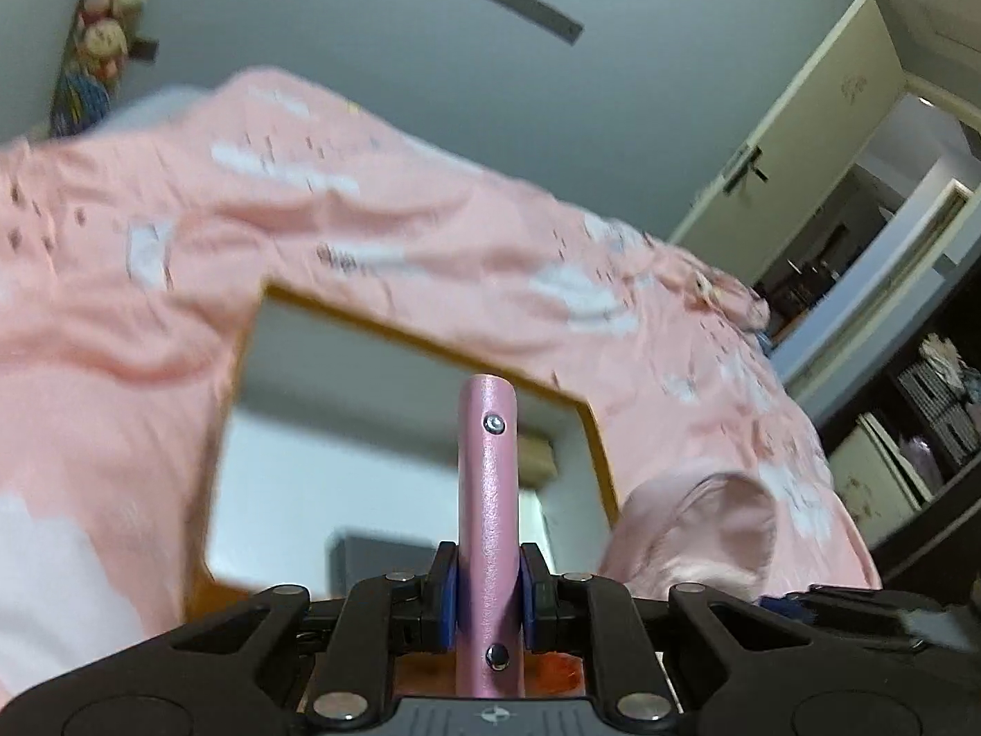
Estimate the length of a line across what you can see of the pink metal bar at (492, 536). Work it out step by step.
True size: about 1.6 cm
Edges: (458, 536), (518, 536)
Size in pixels = 518 - 458 = 60 px
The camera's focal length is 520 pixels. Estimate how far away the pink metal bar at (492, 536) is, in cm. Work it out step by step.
Depth = focal length * true size / size in pixels = 520 * 1.6 / 60 = 13.9 cm
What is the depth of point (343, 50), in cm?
142.5
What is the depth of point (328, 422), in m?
0.424
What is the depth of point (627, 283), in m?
1.021
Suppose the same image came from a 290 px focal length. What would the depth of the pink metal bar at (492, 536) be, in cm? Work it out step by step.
Depth = focal length * true size / size in pixels = 290 * 1.6 / 60 = 7.7 cm
